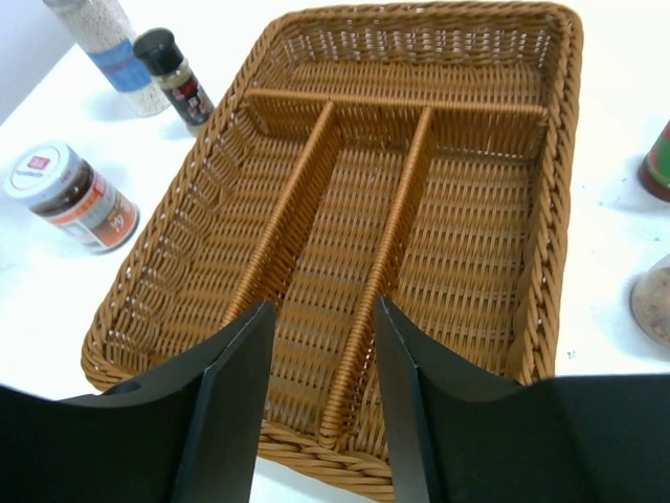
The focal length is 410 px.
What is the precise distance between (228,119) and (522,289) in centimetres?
28.3

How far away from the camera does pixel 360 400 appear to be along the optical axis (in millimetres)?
271

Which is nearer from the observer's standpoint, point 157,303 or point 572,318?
point 572,318

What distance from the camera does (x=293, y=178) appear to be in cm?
31.1

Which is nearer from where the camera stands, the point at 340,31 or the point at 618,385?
the point at 618,385

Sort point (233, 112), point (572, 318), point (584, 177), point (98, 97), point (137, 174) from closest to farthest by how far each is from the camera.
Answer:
point (572, 318) < point (584, 177) < point (233, 112) < point (137, 174) < point (98, 97)

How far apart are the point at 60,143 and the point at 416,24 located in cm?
33.7

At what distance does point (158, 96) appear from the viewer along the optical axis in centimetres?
48.1

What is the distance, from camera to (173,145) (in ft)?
1.507

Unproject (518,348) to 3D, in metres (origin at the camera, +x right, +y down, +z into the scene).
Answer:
(0.104, 0.053, 0.234)

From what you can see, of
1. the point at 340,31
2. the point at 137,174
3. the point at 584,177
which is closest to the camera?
the point at 584,177

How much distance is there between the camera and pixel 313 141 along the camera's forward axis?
32.6 centimetres

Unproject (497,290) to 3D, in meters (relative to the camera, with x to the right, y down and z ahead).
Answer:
(0.114, 0.025, 0.292)

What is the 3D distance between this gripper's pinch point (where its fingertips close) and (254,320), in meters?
0.036

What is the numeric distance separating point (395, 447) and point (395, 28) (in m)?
0.410

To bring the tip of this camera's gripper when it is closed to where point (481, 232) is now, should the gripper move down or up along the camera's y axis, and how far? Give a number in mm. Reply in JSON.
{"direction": "up", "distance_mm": 37}

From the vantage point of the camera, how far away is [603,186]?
320 mm

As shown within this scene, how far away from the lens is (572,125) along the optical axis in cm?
27.6

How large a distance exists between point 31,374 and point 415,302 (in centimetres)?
33.4

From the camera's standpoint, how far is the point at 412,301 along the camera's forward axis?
0.301 metres

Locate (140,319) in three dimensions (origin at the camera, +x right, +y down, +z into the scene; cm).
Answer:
(-15.1, 4.9, 31.6)

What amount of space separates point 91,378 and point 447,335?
0.239 m

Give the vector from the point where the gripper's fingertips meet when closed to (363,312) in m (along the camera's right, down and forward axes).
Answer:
(0.021, 0.015, 0.098)

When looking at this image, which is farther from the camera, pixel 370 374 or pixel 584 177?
pixel 584 177

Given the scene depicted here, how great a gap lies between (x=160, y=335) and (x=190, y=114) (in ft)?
0.768

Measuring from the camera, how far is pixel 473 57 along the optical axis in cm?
39.1

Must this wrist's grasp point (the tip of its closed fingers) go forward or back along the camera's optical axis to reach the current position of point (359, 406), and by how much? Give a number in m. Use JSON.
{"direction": "forward", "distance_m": 0.121}
